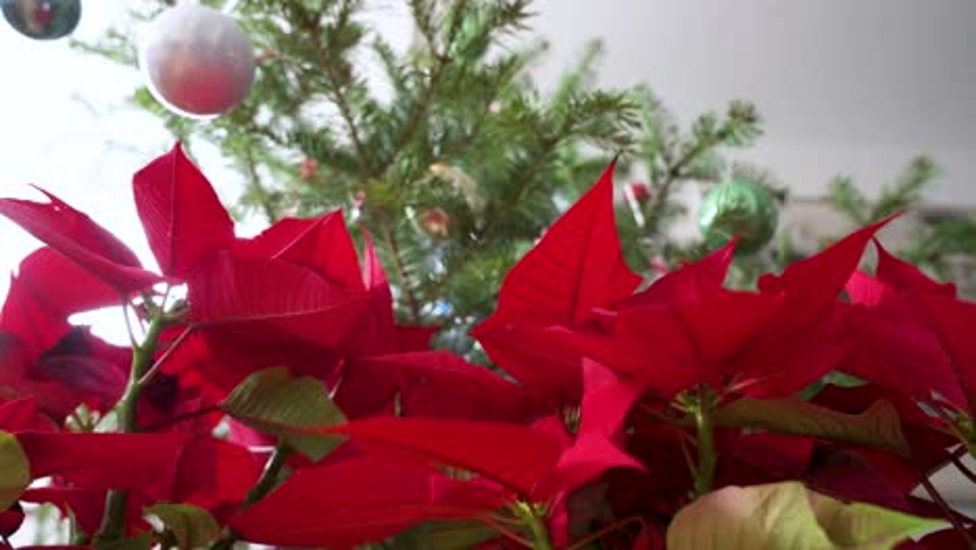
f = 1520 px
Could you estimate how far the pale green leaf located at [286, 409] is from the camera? I'd say 70.2 cm.
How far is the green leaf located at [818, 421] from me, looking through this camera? I'd estimate 67.0 cm.
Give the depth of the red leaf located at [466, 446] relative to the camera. About 61.4 cm from the camera.
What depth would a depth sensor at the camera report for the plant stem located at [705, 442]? Its depth is about 68.0 cm.
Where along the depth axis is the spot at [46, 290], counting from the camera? Maybe 79.3 cm.
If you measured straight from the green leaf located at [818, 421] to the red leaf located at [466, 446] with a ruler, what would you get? Roughly 16.4 cm.
